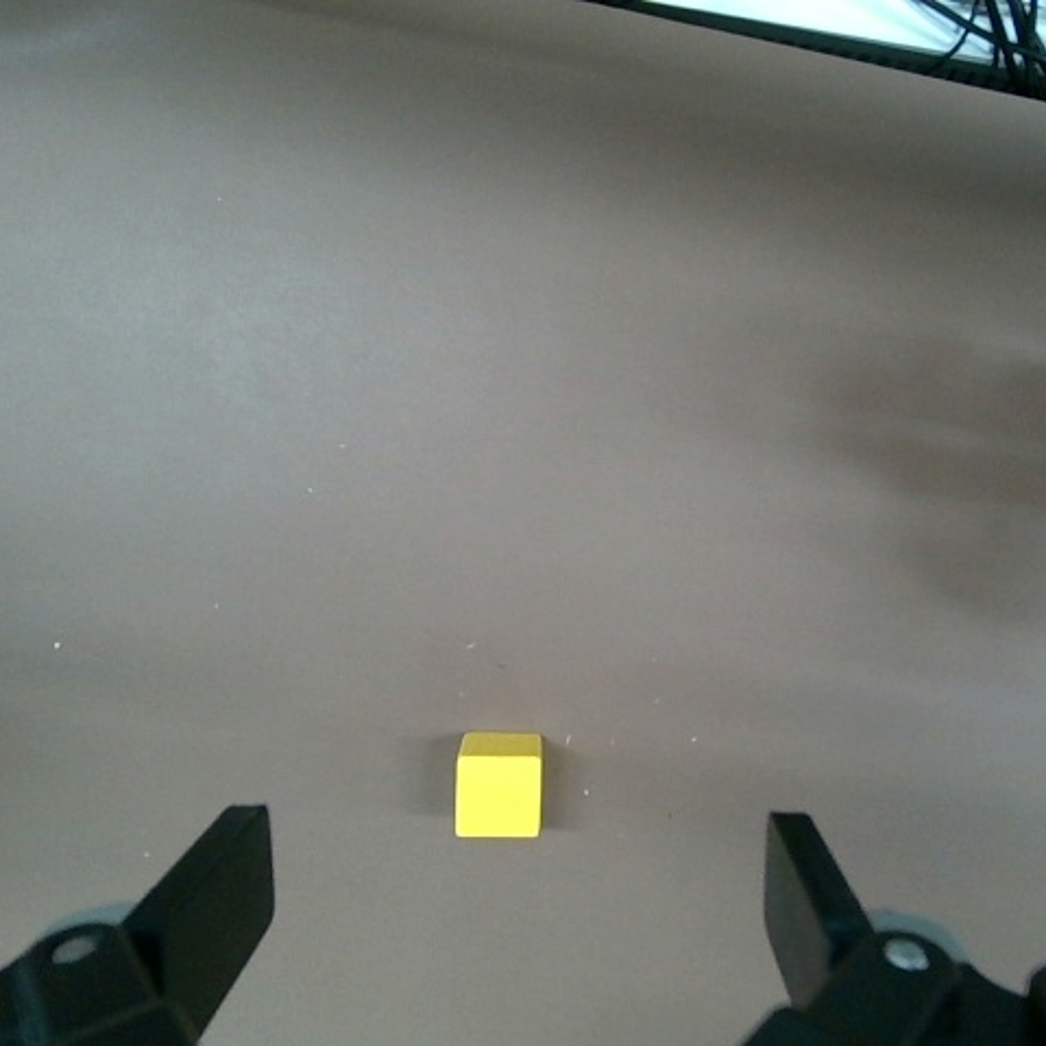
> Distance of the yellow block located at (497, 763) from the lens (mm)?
Roughly 491 mm.
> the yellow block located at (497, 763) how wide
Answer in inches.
Roughly 2.0 in.
